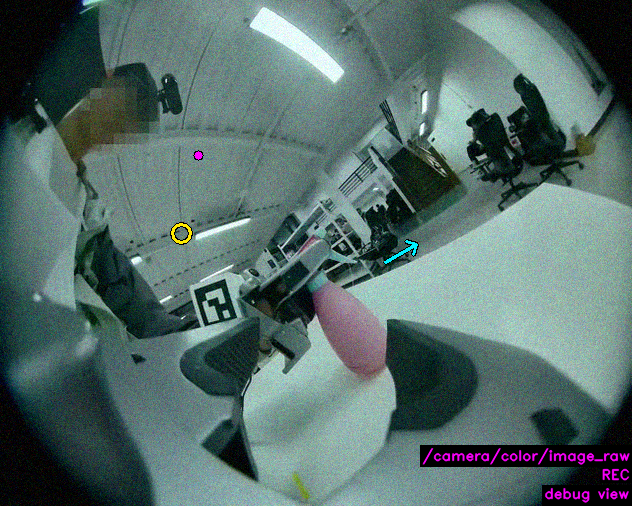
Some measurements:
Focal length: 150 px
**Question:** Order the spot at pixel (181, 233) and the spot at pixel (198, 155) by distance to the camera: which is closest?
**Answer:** The spot at pixel (198, 155).

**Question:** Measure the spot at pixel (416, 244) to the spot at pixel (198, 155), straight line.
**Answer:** 3.70 m.

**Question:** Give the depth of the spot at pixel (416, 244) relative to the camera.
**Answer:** 2.52 m.

